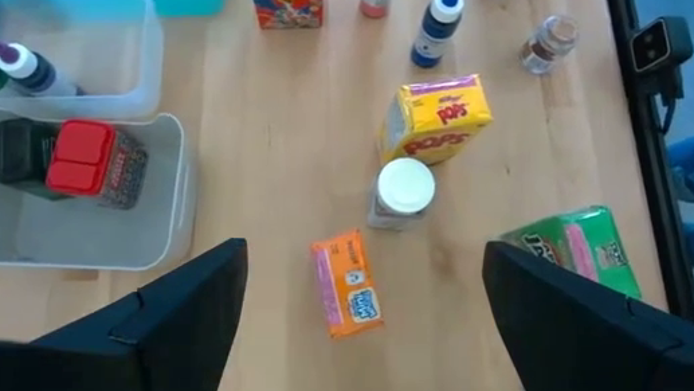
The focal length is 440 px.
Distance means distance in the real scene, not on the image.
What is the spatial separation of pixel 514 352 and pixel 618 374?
0.029 metres

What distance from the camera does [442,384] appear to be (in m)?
0.418

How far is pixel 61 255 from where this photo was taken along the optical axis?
421 mm

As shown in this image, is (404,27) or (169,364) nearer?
(169,364)

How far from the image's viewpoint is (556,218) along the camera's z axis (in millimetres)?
343

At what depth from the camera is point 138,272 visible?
42.3cm

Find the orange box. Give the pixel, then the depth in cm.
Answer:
[348, 282], 31.0 cm

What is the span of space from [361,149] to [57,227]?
0.324 metres

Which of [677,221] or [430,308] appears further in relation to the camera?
[677,221]

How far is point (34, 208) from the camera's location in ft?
1.403

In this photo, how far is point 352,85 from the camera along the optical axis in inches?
18.86

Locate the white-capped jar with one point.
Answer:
[404,192]

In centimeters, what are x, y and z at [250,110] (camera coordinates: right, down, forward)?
(-10.6, -9.2, 46.6)

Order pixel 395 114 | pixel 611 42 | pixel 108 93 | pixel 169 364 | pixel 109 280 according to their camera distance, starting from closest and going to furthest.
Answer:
pixel 169 364 → pixel 395 114 → pixel 109 280 → pixel 108 93 → pixel 611 42

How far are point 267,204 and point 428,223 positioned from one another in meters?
0.166

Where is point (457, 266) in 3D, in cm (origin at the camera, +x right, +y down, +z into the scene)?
(10.9, 7.1, 44.3)

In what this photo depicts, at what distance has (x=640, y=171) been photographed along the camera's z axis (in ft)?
1.572

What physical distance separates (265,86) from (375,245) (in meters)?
0.209

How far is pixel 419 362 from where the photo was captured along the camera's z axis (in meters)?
0.421
